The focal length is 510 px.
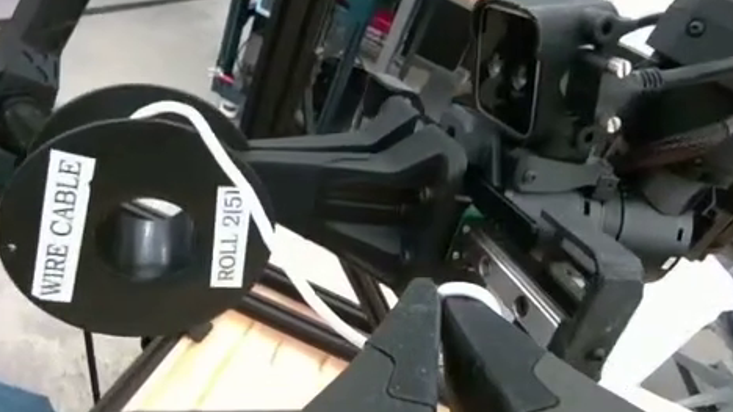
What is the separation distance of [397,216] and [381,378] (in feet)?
0.380

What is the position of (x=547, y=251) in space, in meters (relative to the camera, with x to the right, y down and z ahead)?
(0.055, 0.014, 0.149)

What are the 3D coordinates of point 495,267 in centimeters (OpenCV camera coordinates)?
(4.0, 1.9, 15.4)

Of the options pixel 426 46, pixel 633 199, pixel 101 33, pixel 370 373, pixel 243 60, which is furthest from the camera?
pixel 426 46

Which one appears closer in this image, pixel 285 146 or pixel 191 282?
pixel 191 282

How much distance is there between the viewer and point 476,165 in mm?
180

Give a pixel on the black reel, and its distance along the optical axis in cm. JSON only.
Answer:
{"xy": [124, 231], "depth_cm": 14.7}

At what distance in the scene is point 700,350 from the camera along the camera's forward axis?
6.459ft

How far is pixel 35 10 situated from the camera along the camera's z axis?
505 mm

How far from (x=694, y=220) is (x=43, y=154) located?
0.817ft

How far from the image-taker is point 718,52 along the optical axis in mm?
180

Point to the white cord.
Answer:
(317, 304)

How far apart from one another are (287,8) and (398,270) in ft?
0.951

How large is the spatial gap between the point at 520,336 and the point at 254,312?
0.500 meters

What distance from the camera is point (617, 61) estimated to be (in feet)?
0.520

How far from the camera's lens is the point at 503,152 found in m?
0.179

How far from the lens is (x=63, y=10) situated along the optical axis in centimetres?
51.1

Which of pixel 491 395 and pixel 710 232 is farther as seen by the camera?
pixel 710 232

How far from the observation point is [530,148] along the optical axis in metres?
0.175
